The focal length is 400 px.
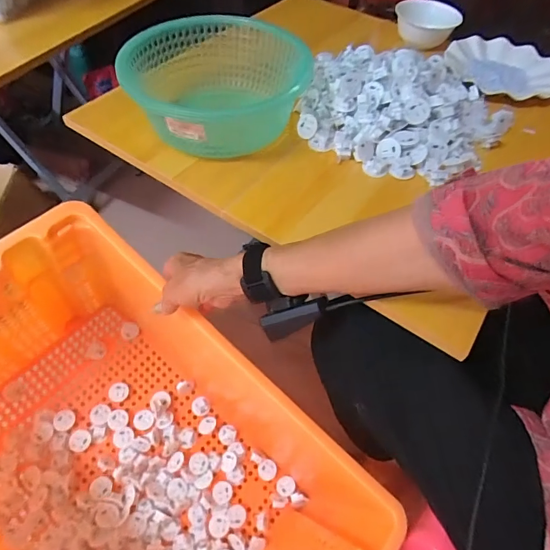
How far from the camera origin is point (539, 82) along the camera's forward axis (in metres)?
0.633

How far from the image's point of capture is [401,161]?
1.680 feet

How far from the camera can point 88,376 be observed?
730 mm

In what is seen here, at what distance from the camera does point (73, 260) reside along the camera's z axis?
0.589 m

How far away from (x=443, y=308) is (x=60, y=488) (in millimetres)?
638

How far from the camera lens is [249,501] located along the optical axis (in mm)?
721

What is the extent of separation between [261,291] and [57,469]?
20.75 inches

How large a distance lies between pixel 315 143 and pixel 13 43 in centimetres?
66.7

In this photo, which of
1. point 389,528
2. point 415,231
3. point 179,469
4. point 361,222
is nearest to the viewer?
point 415,231

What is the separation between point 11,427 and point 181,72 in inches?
24.77

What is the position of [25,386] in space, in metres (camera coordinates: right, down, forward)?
(-0.433, 0.192, 0.708)

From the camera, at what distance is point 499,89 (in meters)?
0.614

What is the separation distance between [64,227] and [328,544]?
537 millimetres

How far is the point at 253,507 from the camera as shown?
0.718 metres

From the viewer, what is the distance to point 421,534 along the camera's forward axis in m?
0.466

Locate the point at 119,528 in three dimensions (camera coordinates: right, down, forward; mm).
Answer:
(-241, 391, 644)

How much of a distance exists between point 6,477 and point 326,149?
2.299 ft

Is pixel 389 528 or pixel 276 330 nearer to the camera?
pixel 276 330

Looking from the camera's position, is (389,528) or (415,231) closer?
(415,231)

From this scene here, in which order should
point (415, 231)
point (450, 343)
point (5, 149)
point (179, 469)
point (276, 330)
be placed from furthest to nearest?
point (5, 149)
point (179, 469)
point (276, 330)
point (450, 343)
point (415, 231)

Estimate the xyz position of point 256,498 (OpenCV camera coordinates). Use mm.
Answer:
(-32, 390, 727)

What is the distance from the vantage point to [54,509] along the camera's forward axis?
0.637m

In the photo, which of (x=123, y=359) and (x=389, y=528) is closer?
(x=389, y=528)
